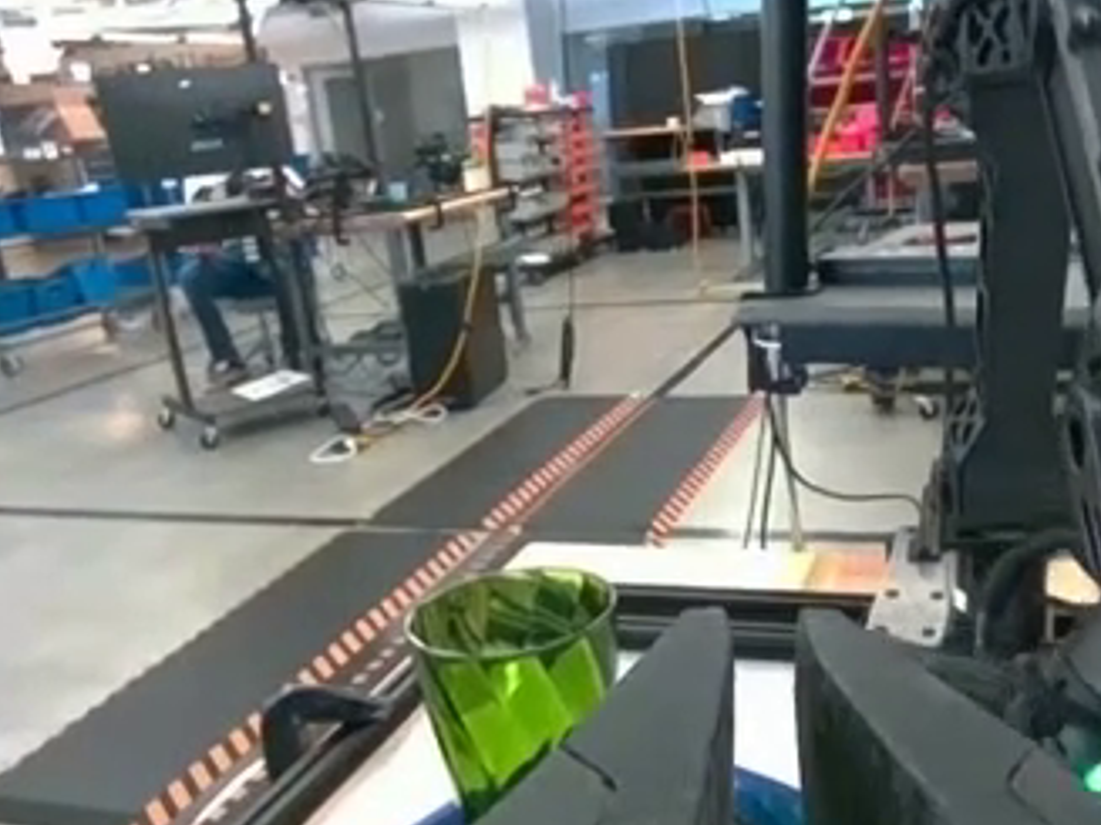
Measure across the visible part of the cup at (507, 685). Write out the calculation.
Actual size ≈ 8.7 cm
Endpoints: (428, 715), (614, 647)
Size in pixels = sqrt((614 - 428)^2 + (715 - 647)^2) = 198 px
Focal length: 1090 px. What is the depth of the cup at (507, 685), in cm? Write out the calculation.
Distance from the camera = focal length * actual size / size in pixels = 1090 * 8.7 / 198 = 47.9 cm
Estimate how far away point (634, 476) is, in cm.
369.7
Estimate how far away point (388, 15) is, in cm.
542.6
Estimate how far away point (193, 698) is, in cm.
255.6
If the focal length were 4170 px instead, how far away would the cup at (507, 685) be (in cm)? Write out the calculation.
Distance from the camera = focal length * actual size / size in pixels = 4170 * 8.7 / 198 = 183.2 cm
